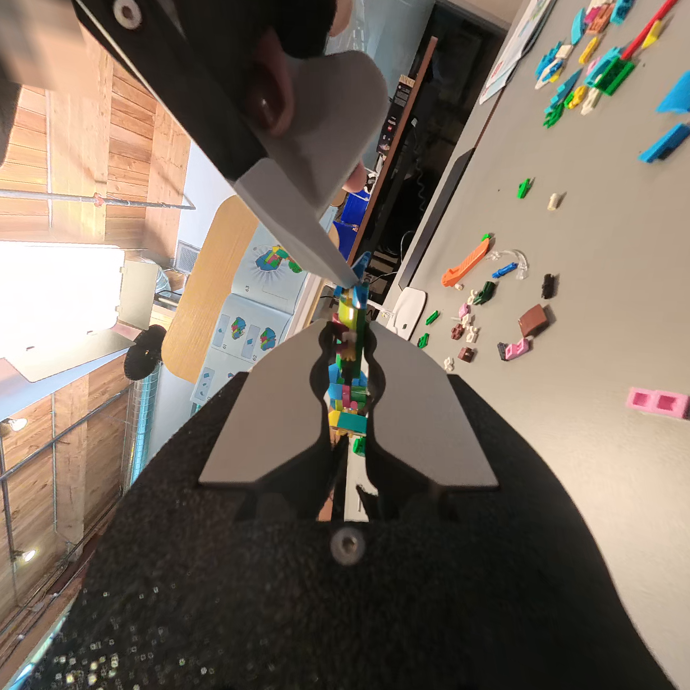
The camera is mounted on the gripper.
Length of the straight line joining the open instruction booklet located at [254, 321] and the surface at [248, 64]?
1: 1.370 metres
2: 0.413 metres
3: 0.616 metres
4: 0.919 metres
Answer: 2
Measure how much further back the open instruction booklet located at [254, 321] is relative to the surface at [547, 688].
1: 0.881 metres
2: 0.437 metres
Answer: 2
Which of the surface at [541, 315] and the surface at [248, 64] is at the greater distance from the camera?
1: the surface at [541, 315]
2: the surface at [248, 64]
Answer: 1
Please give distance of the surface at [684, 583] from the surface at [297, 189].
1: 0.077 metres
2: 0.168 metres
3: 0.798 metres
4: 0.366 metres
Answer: 2
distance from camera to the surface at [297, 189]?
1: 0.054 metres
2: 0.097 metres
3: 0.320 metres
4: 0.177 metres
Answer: 2
